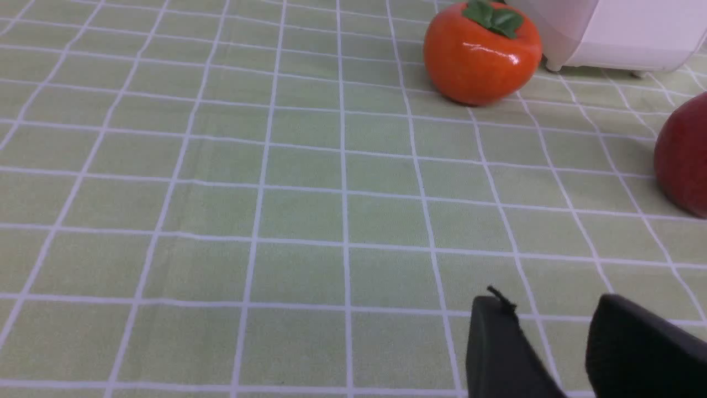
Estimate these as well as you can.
Input: i need the depth for point (475, 157)
A: 20.8 inches
B: 34.3 inches
C: 56.6 inches
D: 12.6 inches
Output: D
Input: What is the distance between the camera and point (687, 376)?
A: 2.0 inches
B: 5.6 inches
C: 3.4 inches
Output: C
Input: Does point (549, 327) appear closer to the camera than point (478, 97) in this picture?
A: No
B: Yes
Output: B
Input: Which of point (395, 190) or point (170, 69) is the shorter distance from the camera?
A: point (395, 190)
B: point (170, 69)
Output: A
Input: If you measured straight from point (395, 190) to point (687, 376) with a ruler, what would you get?
A: 8.1 inches
B: 17.1 inches
Output: A
Input: Can you estimate how far point (170, 69) is from point (478, 97)?
A: 8.2 inches
B: 14.5 inches
Output: A
Input: What's the camera depth reading for point (355, 77)?
A: 14.2 inches
B: 29.1 inches
C: 59.5 inches
D: 7.0 inches
Output: A
